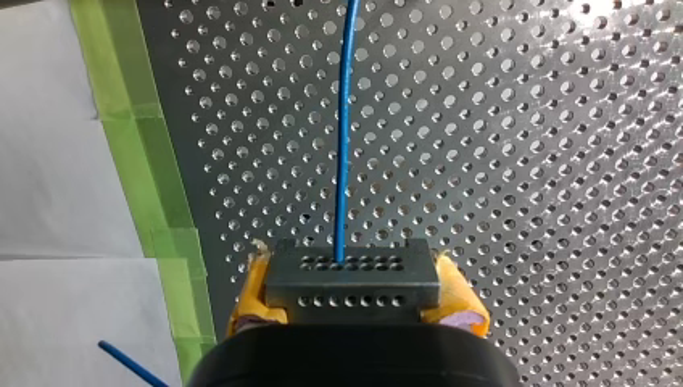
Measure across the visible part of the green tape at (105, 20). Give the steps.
True size ~ 4.9 cm
Edges: (124, 191), (179, 176)
Apparent size = sqrt((179 - 124)**2 + (191 - 176)**2) = 57 px
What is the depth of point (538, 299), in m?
0.402
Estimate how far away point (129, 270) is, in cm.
42.6
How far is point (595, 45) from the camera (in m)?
0.330
